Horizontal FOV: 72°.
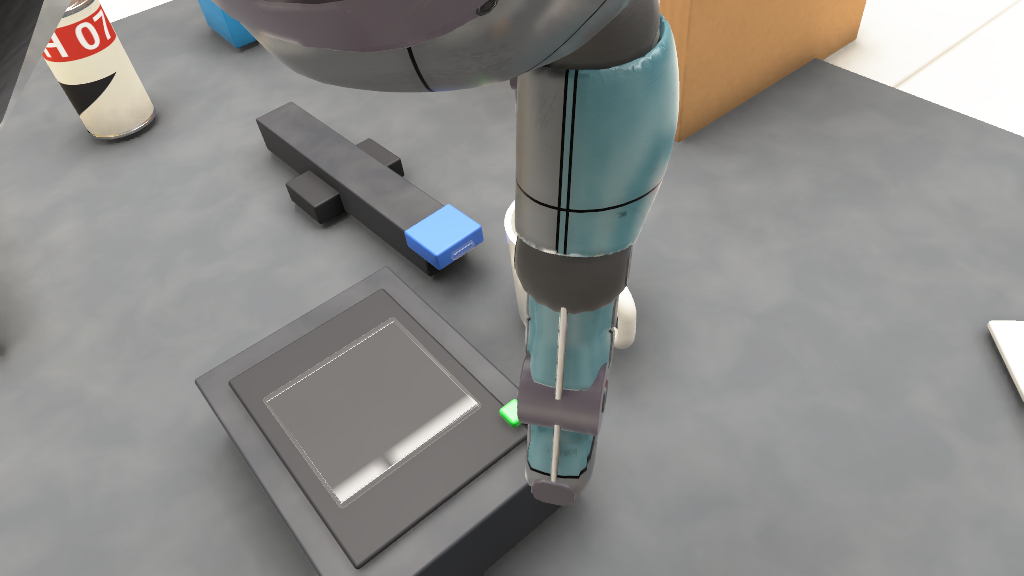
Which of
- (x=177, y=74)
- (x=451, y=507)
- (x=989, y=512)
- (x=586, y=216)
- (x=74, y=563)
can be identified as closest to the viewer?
(x=586, y=216)

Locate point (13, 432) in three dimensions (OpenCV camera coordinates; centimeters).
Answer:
(-34.0, 9.8, 48.5)

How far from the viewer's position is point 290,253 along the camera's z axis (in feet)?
1.927

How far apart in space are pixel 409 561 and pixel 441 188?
36.4 centimetres

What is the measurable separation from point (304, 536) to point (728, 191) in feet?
1.385

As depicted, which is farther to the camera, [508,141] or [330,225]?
[508,141]

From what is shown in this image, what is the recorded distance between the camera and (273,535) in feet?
1.362

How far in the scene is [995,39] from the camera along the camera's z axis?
734 millimetres

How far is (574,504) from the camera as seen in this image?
41.1 centimetres

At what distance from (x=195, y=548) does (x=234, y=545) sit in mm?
23

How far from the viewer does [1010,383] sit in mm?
440

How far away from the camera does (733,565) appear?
0.379m

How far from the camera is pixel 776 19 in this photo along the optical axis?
25.19 inches

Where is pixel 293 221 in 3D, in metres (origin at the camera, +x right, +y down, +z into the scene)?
(-0.189, -0.058, 0.616)

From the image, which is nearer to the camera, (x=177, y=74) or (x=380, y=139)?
(x=380, y=139)

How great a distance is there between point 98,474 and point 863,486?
467mm

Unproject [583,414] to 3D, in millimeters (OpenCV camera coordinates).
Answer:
(20, 35, 194)

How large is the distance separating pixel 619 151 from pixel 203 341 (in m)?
0.454

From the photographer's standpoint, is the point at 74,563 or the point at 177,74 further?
the point at 177,74

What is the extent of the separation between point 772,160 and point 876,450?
28.5 centimetres

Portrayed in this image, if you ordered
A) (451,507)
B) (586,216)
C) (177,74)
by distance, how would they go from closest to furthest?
(586,216)
(451,507)
(177,74)

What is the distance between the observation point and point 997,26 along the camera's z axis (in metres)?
0.751

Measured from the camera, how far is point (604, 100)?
15.1cm
